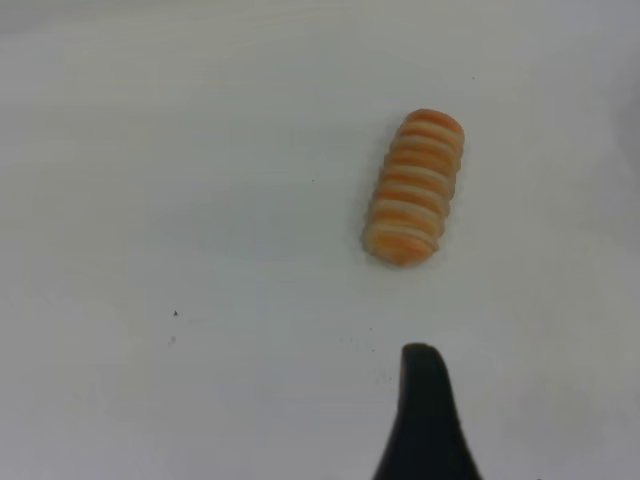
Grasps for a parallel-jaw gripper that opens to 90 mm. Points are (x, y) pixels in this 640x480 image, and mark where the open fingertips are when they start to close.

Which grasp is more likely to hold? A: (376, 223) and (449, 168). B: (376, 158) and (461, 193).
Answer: B

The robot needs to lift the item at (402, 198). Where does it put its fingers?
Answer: [[365, 177], [461, 207]]

